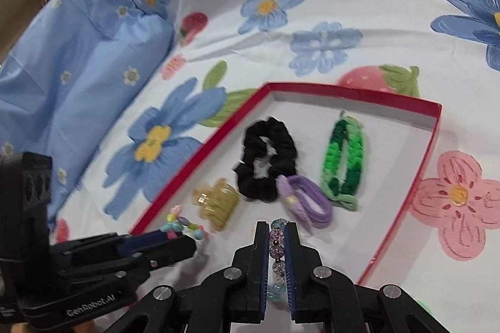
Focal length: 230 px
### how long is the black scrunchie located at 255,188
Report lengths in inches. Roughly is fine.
3 inches

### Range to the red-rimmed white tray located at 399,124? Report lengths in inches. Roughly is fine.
7 inches

